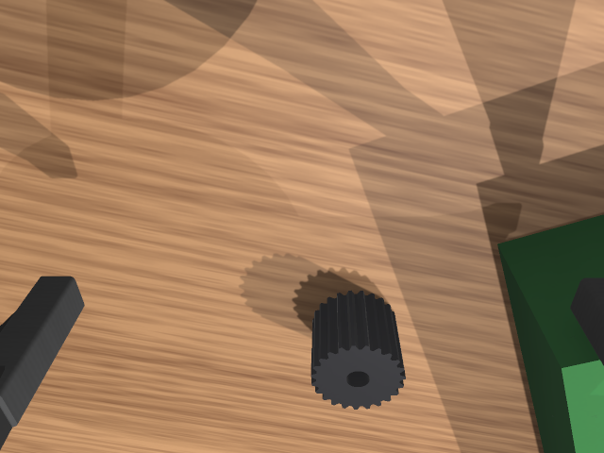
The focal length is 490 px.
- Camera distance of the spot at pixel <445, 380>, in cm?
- I'd say 15.8 cm.
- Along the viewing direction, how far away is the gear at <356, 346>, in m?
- Roughly 0.122 m.
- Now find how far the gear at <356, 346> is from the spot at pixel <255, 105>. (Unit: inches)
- Somewhere around 2.5 in.
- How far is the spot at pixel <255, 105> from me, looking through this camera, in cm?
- Somewhere near 11.2 cm.
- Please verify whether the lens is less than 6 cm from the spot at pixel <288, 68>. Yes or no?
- no
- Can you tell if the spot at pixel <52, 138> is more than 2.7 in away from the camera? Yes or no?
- yes
